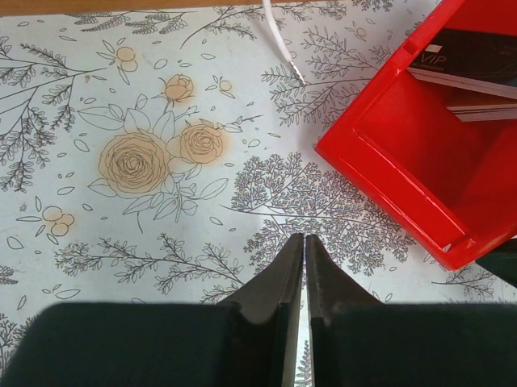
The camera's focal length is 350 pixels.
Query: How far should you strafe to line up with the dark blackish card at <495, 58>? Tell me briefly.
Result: Should be 13.2 cm right.
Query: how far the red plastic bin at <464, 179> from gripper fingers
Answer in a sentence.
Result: Distance is 17.4 cm.
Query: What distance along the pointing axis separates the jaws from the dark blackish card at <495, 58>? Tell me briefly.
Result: Around 14.9 cm forward.
